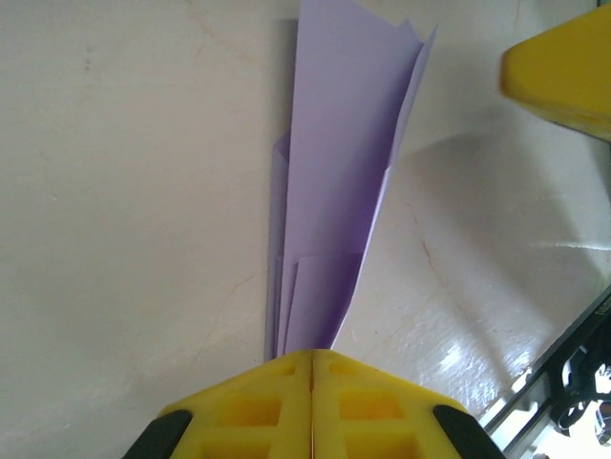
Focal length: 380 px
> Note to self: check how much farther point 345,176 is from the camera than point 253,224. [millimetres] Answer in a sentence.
From the viewpoint, point 345,176 is farther than point 253,224 by approximately 22 mm.
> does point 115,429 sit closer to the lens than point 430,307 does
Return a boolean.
True
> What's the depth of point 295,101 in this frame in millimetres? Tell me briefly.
The depth of point 295,101 is 149 mm.
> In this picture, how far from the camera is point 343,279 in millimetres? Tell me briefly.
The range from the camera to point 343,279 is 167 mm.
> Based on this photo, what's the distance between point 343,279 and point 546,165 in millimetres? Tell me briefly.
The straight-line distance between point 343,279 and point 546,165 is 189 mm.
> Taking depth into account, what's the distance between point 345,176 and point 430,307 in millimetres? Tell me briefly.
Going straight from point 345,176 to point 430,307 covers 89 mm.
